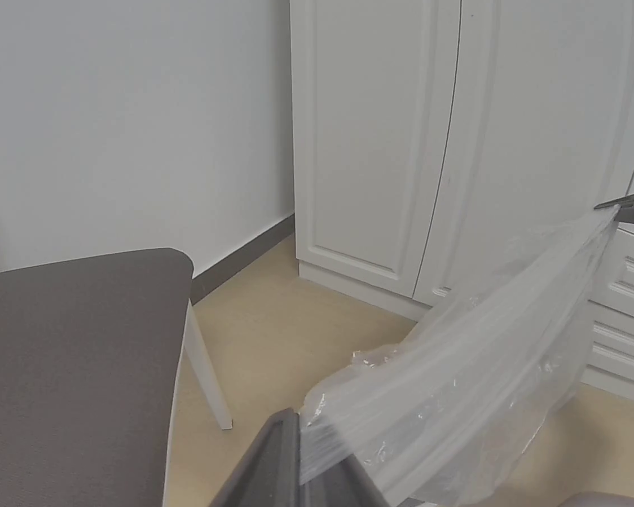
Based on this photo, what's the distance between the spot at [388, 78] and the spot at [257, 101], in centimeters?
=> About 47.4 cm.
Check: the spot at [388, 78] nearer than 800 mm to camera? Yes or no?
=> yes
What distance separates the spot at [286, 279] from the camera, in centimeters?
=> 102.3 cm, roughly.
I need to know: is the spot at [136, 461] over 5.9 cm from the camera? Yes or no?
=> yes
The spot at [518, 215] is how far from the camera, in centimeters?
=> The camera is 56.9 cm from the spot at [518, 215].
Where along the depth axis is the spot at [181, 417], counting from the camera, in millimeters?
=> Somewhere near 559 mm.
